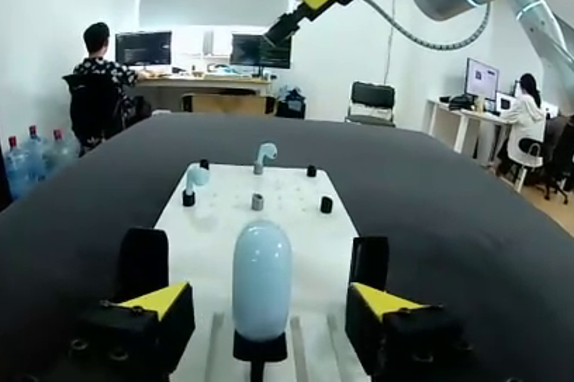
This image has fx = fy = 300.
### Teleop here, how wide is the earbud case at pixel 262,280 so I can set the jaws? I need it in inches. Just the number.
0.9

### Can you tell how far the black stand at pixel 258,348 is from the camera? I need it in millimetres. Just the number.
100

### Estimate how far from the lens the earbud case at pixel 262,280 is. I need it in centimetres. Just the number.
10.2

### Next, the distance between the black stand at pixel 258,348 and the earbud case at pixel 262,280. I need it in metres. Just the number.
0.029

